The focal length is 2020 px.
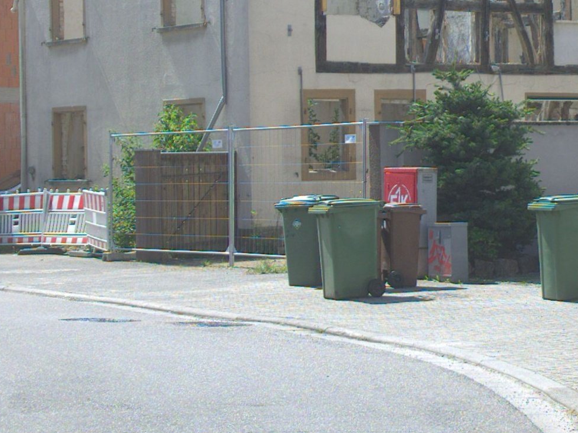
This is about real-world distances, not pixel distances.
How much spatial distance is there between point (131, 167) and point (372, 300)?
10867 millimetres

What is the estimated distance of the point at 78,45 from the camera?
122 feet

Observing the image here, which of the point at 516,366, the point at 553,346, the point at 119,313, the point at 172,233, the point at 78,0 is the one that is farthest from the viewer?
the point at 78,0

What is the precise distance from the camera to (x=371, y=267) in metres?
21.9

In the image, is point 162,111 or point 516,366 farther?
point 162,111

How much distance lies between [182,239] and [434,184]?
25.1ft

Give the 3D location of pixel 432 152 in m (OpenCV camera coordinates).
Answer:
(1.86, -0.83, 26.01)

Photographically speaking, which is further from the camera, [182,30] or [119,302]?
[182,30]

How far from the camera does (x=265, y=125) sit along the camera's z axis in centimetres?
3194

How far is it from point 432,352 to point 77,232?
19.6 metres

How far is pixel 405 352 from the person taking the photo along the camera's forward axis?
53.5 ft

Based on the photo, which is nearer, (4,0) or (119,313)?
(119,313)

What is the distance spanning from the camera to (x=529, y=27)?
38.4 metres

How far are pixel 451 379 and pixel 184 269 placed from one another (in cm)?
1429

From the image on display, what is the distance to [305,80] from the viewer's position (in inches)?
1266

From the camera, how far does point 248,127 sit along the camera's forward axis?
28919mm

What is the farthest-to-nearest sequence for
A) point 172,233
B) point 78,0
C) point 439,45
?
point 439,45 → point 78,0 → point 172,233

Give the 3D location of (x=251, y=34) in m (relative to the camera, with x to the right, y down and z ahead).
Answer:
(-0.60, -2.89, 32.17)

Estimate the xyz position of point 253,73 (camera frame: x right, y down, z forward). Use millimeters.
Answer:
(-575, -2270, 32148)

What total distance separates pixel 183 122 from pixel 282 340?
1555 centimetres

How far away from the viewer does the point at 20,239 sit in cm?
3730

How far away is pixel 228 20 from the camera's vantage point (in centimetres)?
3273

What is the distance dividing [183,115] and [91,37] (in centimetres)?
443
